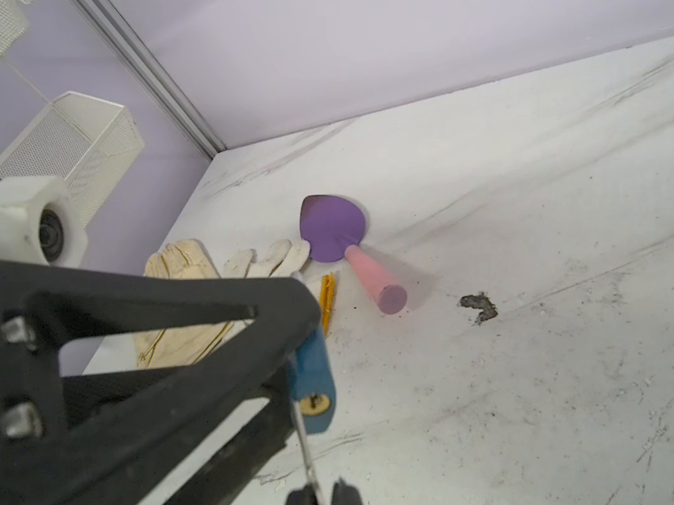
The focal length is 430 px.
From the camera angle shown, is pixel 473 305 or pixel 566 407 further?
pixel 473 305

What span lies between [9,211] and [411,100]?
525mm

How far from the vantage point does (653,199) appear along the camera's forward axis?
32.3cm

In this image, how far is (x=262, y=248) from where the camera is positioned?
0.537 m

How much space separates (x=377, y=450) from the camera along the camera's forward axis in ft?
1.027

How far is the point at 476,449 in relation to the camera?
0.923ft

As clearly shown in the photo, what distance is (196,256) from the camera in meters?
0.589

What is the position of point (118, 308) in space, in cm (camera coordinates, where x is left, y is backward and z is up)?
(5.1, -9.8, -1.2)

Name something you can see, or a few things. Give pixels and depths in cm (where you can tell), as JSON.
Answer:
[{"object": "purple trowel", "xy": [337, 232], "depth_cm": 46.9}, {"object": "small silver key", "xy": [305, 448]}]

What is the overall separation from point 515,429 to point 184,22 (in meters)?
0.646

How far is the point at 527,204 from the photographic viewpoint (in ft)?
1.233

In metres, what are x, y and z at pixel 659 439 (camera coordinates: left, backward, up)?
(-0.176, -0.241, -0.096)

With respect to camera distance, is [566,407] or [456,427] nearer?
[566,407]

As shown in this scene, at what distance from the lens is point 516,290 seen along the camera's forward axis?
334mm

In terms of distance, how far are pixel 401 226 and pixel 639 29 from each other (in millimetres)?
286

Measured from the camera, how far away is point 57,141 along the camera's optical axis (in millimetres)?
580

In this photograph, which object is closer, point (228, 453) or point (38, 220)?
point (228, 453)

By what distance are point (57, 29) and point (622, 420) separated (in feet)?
2.544
